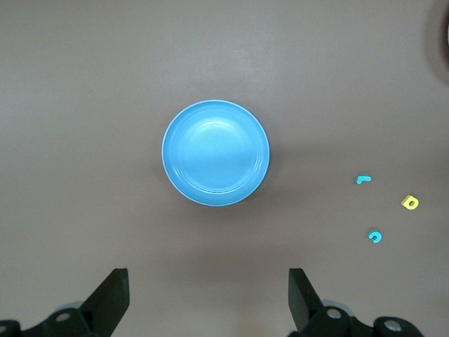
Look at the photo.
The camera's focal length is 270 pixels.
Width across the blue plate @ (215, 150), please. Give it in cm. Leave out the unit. 19.5
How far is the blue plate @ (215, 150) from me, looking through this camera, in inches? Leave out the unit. 20.1
